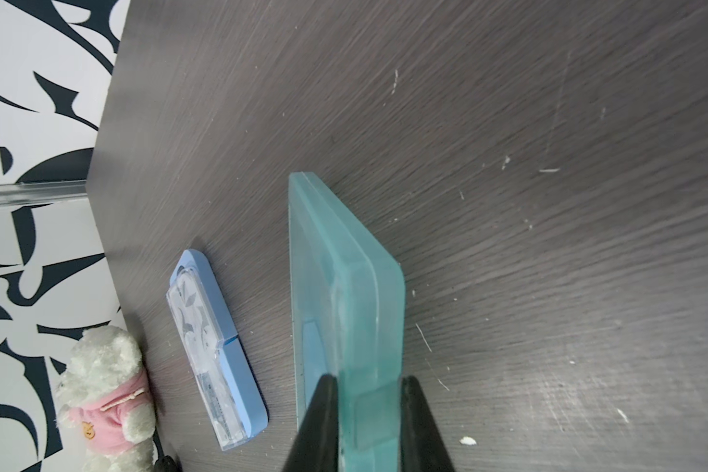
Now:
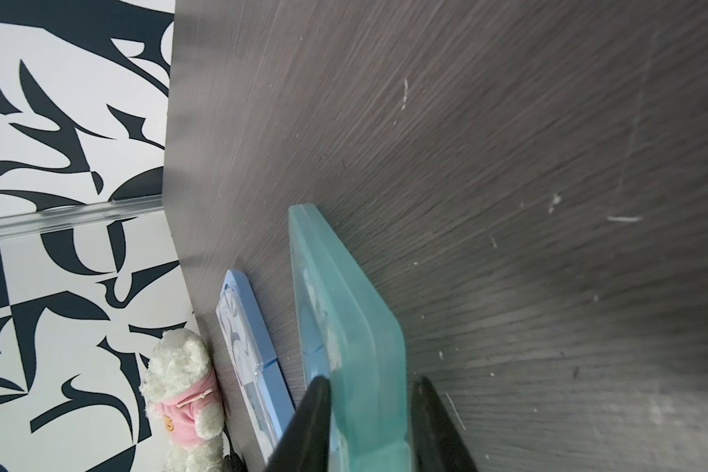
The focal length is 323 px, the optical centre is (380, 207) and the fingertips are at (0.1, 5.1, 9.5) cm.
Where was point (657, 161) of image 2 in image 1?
[569, 131]
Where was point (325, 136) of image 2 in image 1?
[315, 114]
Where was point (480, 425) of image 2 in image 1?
[444, 343]
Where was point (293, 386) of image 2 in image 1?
[256, 359]
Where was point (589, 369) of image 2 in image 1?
[524, 279]
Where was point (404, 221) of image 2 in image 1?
[388, 185]
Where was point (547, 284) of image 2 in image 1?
[498, 221]
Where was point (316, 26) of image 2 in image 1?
[313, 19]
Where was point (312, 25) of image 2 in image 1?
[309, 17]
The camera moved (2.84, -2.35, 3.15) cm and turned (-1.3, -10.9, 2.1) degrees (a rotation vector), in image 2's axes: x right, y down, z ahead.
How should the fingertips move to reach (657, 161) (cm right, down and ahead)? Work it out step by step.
In image 1: (569, 131)
Lens distortion: small, but non-square pixels can throw off triangulation
Depth by eye ~ 8.0 cm
Right of the camera = (x - centre x) * depth / focal length = (657 - 380) * 8.0 / 323 = 6.9 cm
Down from the camera = (y - centre y) * depth / focal length = (161 - 207) * 8.0 / 323 = -1.1 cm
From the fingertips = (right, down, depth) - fingertips = (6.9, -1.1, 8.0) - (0.1, 5.1, 9.5) = (6.8, -6.2, -1.5) cm
Would closing now pinch that exact spot? no
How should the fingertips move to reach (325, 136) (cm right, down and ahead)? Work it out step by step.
In image 1: (315, 114)
Lens distortion: small
Corrected for the turn = (315, 114) rotated by (1.3, 10.9, -2.1) degrees = (374, 109)
Parallax in x = 374 - 325 = 49 px
Pixels from centre = 374 - 380 = -6 px
Depth = (focal length * move right - pixels from centre * move ahead) / parallax = (323 * 2.84 - (-6) * 3.15) / 49 = (917.32 - (-18.9)) / 49 = 936.22 / 49 = 19.1 cm
Right of the camera ~ -3.3 cm
Down from the camera ~ -3.9 cm
From the fingertips = (right, down, depth) - fingertips = (-3.3, -3.9, 19.1) - (0.1, 5.1, 9.5) = (-3.4, -9.0, 9.6) cm
Would closing now pinch that exact spot? no
